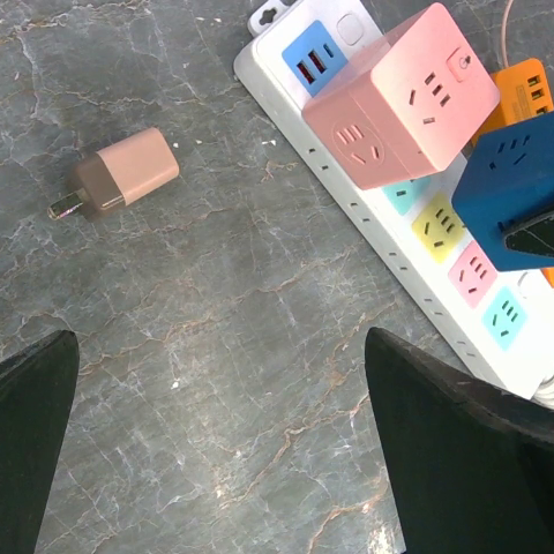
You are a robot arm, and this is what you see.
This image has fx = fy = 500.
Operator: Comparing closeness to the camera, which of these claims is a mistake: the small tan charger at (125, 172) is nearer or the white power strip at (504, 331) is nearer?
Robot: the white power strip is nearer
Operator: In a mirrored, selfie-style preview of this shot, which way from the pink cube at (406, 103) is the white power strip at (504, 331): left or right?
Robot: left
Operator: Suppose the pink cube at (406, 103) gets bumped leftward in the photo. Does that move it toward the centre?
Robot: yes
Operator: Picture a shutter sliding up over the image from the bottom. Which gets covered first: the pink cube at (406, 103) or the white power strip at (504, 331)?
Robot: the white power strip
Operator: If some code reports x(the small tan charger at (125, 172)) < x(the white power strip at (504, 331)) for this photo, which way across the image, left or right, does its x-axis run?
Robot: right
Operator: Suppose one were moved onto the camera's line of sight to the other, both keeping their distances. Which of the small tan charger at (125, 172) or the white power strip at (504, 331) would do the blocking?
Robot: the small tan charger
